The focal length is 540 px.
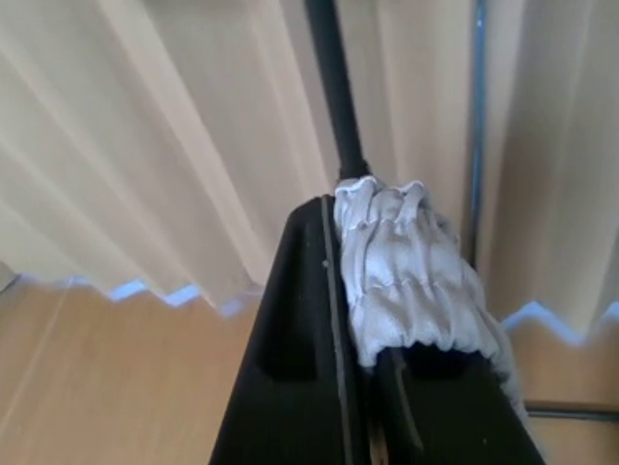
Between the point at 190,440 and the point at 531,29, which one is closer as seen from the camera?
the point at 531,29

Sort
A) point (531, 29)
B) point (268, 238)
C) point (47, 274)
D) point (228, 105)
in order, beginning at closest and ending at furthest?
point (531, 29) → point (228, 105) → point (268, 238) → point (47, 274)

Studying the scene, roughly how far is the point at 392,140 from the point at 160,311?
91.1 centimetres

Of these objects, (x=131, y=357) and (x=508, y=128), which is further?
(x=131, y=357)

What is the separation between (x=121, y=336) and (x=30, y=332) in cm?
29.0

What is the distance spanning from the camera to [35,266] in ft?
4.723

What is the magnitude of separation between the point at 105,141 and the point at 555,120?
628 millimetres

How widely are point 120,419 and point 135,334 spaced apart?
0.213 meters

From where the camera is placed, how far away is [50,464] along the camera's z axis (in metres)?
1.239

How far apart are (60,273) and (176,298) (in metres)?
0.337

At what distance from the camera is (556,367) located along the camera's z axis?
1.064m

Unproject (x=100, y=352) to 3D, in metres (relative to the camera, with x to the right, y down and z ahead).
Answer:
(-0.541, 0.311, 1.366)

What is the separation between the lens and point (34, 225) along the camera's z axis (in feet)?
3.847

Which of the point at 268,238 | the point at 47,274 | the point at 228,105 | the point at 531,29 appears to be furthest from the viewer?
the point at 47,274

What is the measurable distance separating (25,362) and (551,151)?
1364mm

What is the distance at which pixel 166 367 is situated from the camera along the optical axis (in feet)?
4.258

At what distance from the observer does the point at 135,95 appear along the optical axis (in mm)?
771

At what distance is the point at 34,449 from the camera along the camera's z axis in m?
1.267

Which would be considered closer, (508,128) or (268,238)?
(508,128)

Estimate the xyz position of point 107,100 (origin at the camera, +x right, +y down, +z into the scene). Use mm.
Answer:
(-288, -187, 756)

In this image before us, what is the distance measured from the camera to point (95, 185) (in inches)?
37.09

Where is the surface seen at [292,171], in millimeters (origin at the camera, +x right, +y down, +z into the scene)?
(-29, -102, 902)

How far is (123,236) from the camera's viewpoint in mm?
1118
